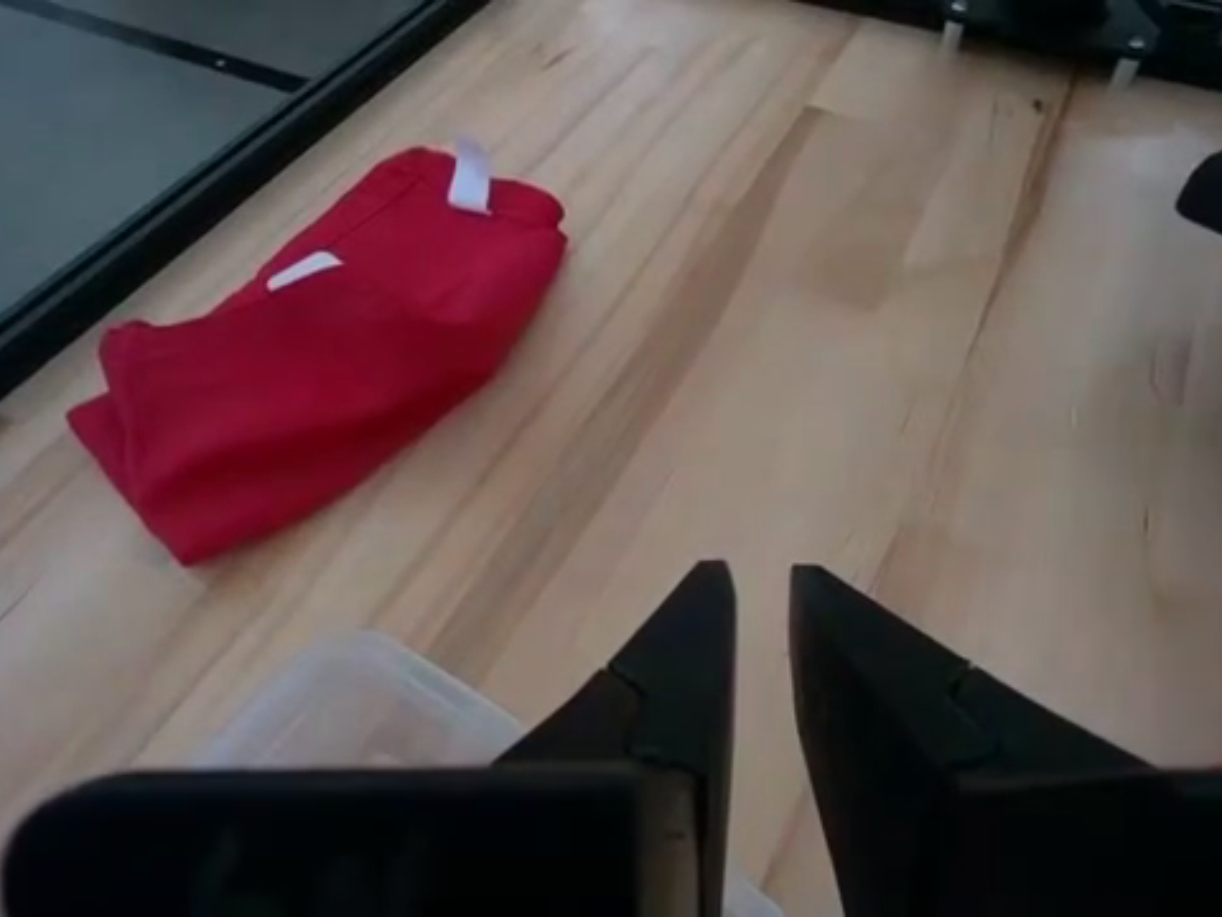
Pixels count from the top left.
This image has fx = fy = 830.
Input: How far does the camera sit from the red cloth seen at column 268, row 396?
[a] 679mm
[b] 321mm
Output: [b]
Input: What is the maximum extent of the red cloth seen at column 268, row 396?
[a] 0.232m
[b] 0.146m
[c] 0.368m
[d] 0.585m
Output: [a]
